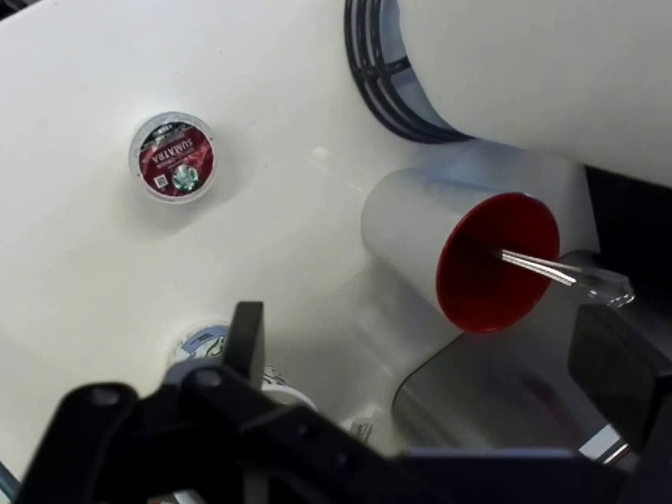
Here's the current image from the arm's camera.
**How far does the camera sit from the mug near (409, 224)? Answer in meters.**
0.361 m

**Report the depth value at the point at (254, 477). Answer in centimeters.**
9.3 cm

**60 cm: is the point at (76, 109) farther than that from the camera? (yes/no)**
No

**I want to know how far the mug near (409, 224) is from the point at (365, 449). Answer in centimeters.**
28.1 cm

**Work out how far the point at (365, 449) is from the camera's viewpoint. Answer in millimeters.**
87 mm

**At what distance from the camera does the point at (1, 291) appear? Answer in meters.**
0.333 m

